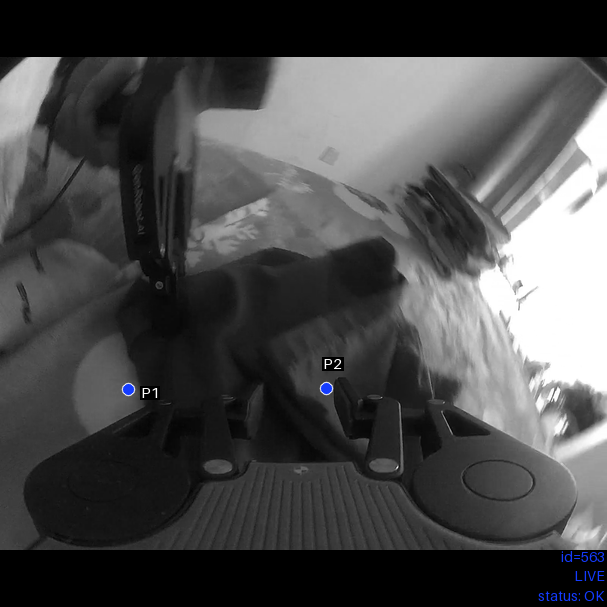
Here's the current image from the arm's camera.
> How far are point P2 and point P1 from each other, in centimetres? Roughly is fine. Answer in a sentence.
The distance is about 14 cm.
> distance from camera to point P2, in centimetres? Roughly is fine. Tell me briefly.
Close to 19 cm.
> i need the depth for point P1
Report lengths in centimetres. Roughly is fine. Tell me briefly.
Close to 16 cm.
